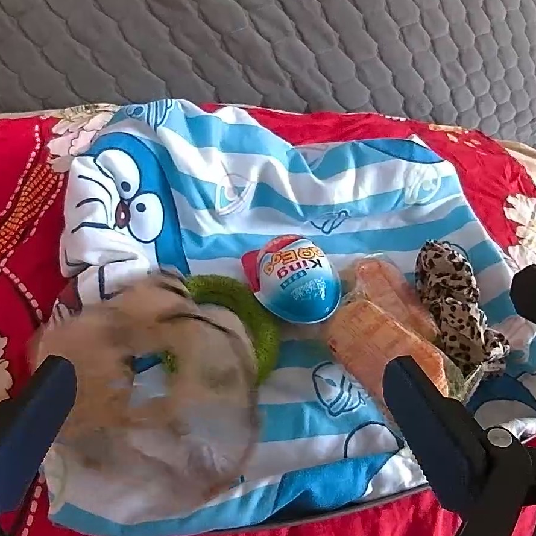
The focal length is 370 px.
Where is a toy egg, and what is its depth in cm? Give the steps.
Location: (297, 283)
Opposite edges: (262, 247), (330, 315)
Size in pixels = √((330 − 262)² + (315 − 247)²) = 96 px
Real size ≈ 5.7 cm
Distance = focal length × real size ÷ size in pixels = 370 × 5.7 ÷ 96 = 22.0 cm
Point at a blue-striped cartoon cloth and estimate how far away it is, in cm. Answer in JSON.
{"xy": [186, 188], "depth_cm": 23.8}
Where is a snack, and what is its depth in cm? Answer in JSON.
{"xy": [364, 337], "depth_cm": 18.4}
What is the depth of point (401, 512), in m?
0.156
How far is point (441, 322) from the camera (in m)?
0.199
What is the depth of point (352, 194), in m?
0.262
